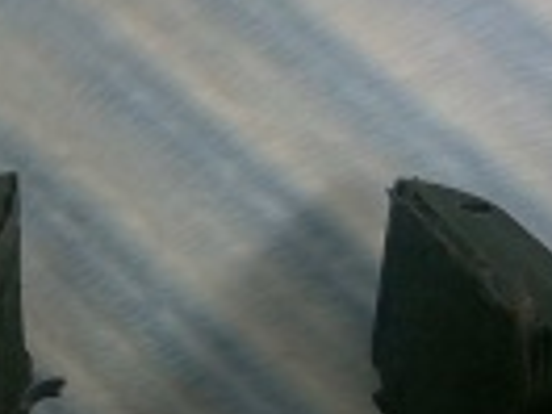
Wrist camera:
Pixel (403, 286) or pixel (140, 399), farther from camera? pixel (140, 399)
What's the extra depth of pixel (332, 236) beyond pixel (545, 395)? 1.8 in
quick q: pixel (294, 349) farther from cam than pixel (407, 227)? yes
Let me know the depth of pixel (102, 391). 4.5 in
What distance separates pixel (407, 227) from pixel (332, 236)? 1.1 in
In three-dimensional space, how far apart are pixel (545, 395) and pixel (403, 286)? 0.9 in
